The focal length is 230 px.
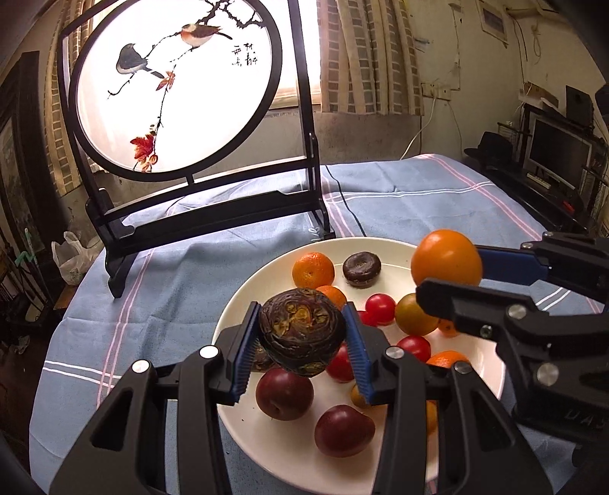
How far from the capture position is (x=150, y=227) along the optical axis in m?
0.31

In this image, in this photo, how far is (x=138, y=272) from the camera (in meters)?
0.31

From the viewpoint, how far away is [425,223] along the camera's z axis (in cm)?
33.5

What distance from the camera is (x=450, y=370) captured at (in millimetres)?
62

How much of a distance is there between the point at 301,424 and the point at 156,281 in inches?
10.61

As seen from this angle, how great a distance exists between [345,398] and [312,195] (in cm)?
26.3

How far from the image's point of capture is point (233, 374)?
69 millimetres

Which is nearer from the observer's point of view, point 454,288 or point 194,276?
point 454,288

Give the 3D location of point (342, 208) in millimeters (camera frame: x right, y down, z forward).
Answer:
(71, -72, 394)

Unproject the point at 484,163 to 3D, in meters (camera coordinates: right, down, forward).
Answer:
(0.917, -0.436, 0.840)

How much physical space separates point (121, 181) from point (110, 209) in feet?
2.81

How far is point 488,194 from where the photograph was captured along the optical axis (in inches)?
14.65

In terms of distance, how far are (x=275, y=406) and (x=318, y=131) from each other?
100.4 centimetres

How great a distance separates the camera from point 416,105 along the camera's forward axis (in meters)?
0.71

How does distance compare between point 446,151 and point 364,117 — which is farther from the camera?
point 446,151

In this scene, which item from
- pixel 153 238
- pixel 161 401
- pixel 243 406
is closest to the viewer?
pixel 161 401

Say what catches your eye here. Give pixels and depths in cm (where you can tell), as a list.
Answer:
- dark wrinkled fruit [303, 331]: 9.8 cm
- orange [445, 263]: 9.1 cm
- white plate [247, 301]
- black cable [359, 224]

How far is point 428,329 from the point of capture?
0.539ft
